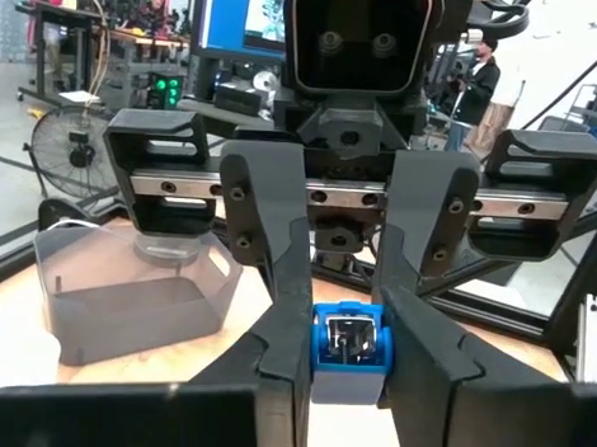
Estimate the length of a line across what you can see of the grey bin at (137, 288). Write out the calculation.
Real span ≈ 19.2 cm
Edges: (46, 300), (241, 268)
Span in pixels = √((241 − 46)² + (300 − 268)²) = 198 px
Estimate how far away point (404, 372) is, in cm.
7.9
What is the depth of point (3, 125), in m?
3.295
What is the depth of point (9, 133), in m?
3.158
